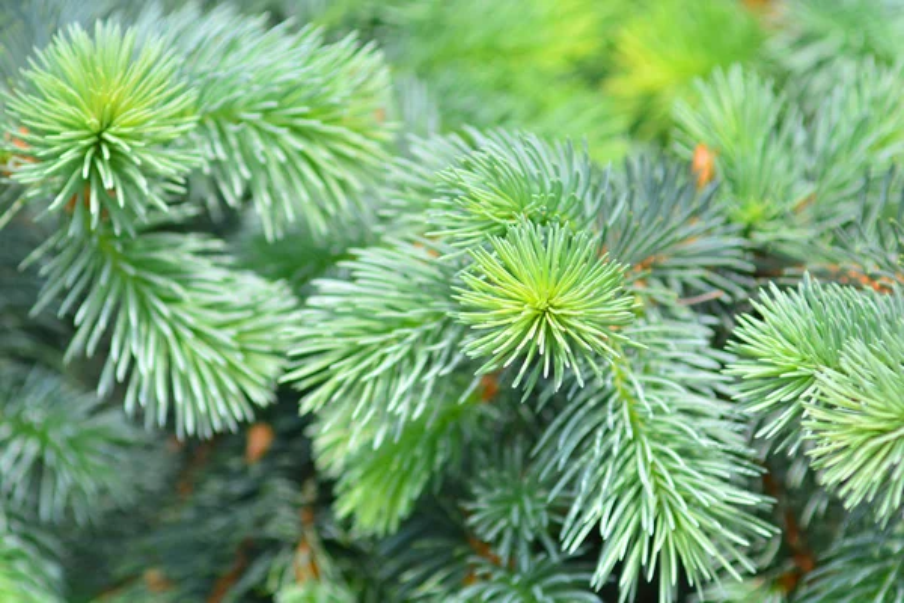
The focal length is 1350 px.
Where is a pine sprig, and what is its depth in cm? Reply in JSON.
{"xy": [171, 321], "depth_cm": 32.2}
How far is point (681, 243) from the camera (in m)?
0.316
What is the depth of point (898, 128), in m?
0.343
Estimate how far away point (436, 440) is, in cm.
32.4
